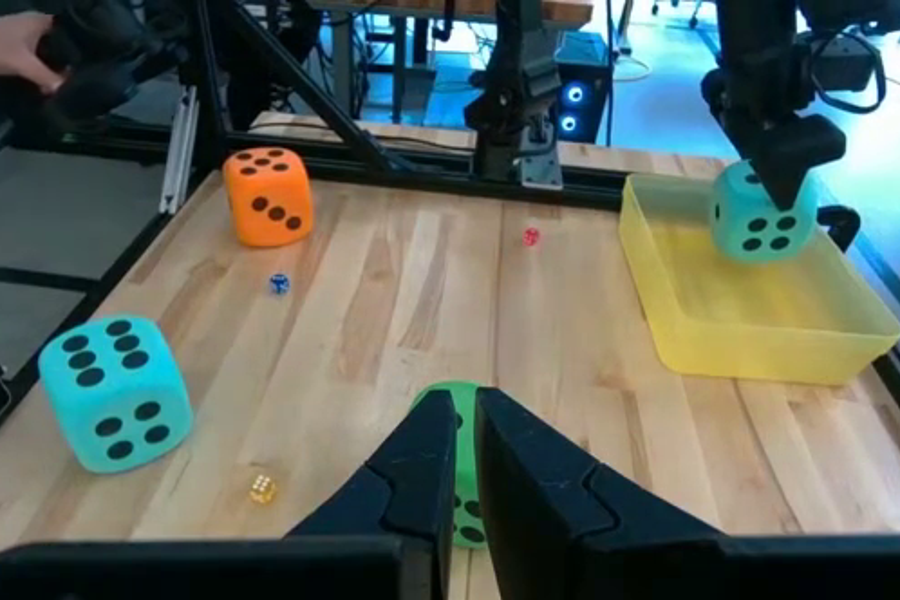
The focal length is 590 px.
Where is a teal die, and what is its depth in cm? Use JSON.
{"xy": [109, 371], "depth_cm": 38.5}
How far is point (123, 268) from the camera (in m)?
0.60
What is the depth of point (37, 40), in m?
0.49
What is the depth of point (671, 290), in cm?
50.3
